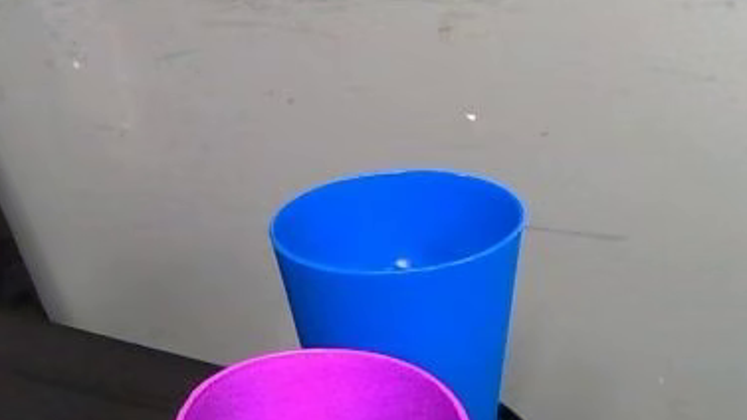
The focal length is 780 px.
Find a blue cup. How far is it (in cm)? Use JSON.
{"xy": [419, 290], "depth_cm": 17.9}
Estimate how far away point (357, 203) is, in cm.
23.0
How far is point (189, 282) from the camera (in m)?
0.858
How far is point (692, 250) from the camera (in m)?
0.546
